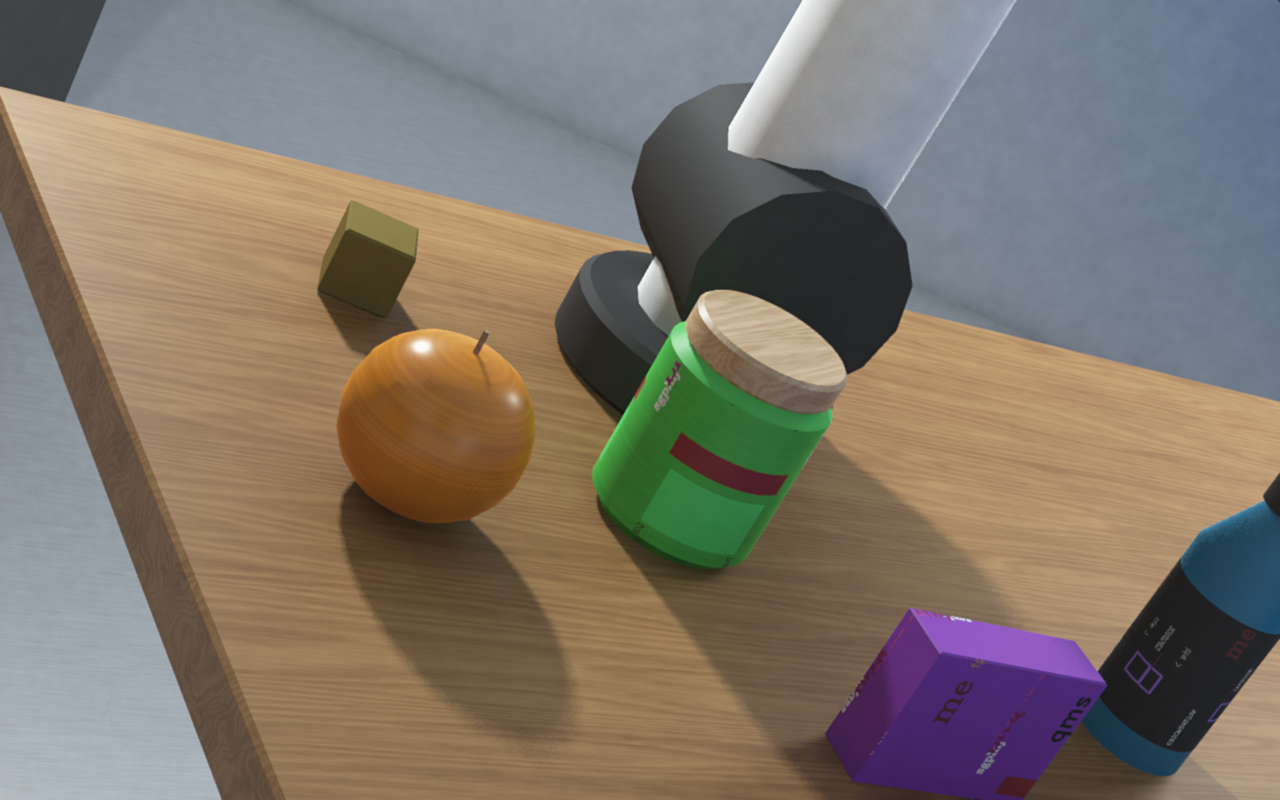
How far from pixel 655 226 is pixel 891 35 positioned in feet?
0.50

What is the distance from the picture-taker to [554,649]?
794mm

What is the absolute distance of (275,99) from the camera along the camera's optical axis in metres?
3.46

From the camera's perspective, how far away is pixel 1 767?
1.89m

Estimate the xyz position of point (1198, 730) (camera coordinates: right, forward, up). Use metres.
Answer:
(0.247, 0.936, -0.146)

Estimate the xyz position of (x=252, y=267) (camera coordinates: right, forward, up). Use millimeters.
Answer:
(-171, 935, 59)

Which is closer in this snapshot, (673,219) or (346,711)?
(346,711)

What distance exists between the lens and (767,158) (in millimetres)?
962

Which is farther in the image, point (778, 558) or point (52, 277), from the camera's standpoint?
point (778, 558)

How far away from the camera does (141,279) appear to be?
34.58 inches

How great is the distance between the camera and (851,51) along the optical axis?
0.94 metres

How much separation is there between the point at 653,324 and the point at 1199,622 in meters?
0.28

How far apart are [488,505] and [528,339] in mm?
214

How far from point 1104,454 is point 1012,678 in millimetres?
475

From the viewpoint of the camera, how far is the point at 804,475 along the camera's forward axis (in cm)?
103.2

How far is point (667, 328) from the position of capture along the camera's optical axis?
100.1 cm

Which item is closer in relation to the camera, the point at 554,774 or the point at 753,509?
the point at 554,774
